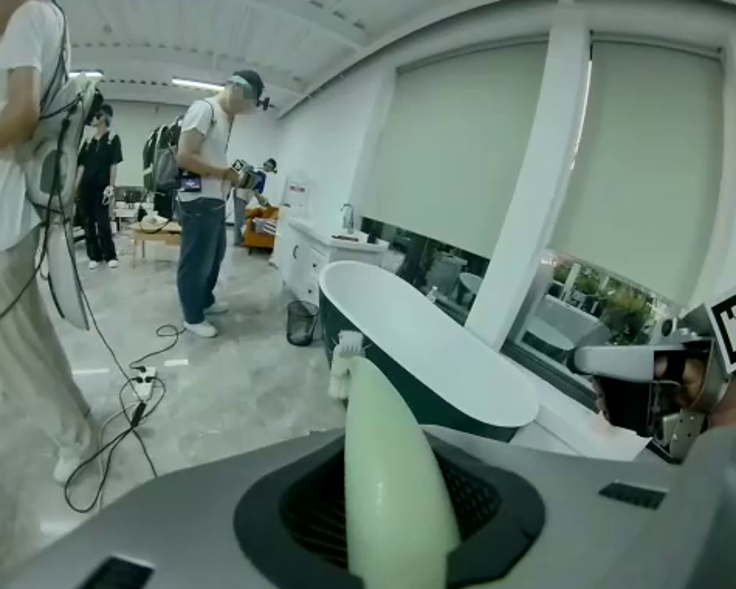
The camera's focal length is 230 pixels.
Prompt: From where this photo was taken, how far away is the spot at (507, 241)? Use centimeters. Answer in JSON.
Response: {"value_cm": 110.4}

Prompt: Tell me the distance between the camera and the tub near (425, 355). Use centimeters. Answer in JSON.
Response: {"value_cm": 142.1}

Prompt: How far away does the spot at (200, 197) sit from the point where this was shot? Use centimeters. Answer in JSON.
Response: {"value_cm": 116.1}

